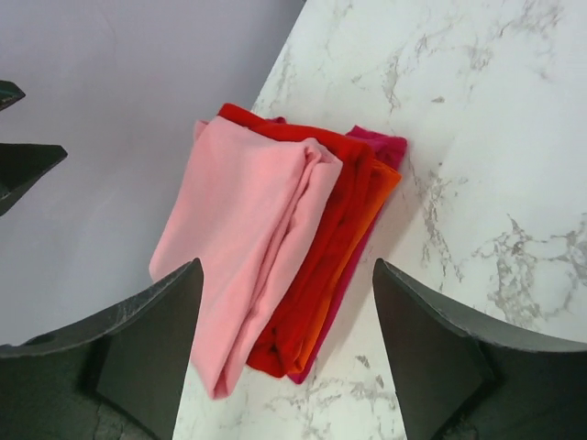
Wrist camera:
Input: How much distance separates the camera from pixel (275, 48)? Reply in plain English.
Output: Maybe 22.3 in.
Input: Find which of pixel (456, 217) and pixel (50, 60) lies farther from the camera. Reply in plain English.
Output: It would be pixel (50, 60).
Input: Which of the two, pixel (391, 154) or pixel (75, 374), is further from the camera? Reply in plain English.
Output: My answer is pixel (391, 154).
Input: Work out how far pixel (114, 323) is from the camera's viewpoint. Reply in plain English.
Output: 3.4 in from the camera.
Input: I'd like the distance from the camera to pixel (75, 137). Reply in plain English.
Output: Pixel (75, 137) sits about 18.1 in away.
